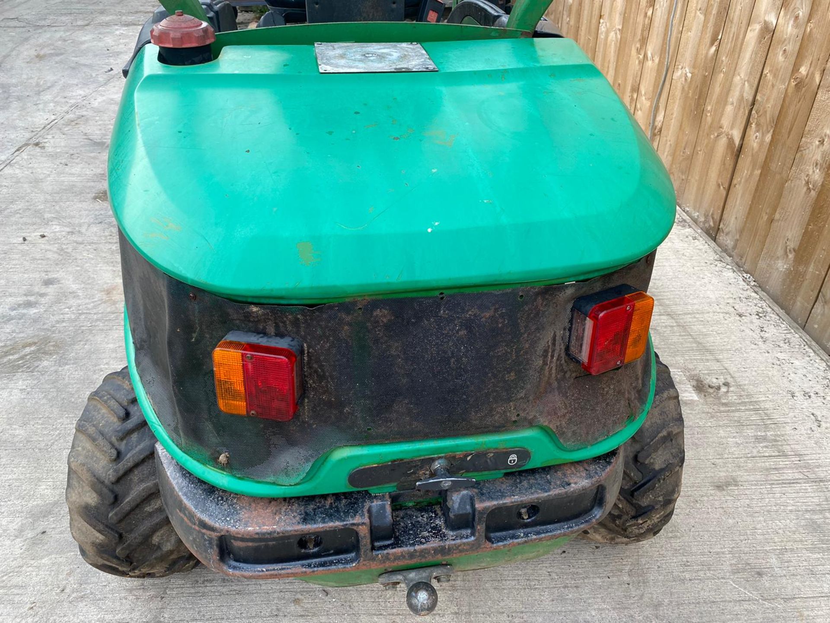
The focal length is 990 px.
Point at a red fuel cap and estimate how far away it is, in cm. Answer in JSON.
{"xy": [182, 31], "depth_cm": 151.4}
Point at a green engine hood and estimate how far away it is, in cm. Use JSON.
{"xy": [383, 172], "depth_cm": 135.5}
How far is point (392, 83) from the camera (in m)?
1.532
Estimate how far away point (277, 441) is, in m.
1.398
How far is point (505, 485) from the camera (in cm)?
149.1
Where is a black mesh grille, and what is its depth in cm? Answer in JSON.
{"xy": [378, 370], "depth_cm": 137.1}
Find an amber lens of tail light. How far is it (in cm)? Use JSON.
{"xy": [639, 325], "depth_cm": 140.2}
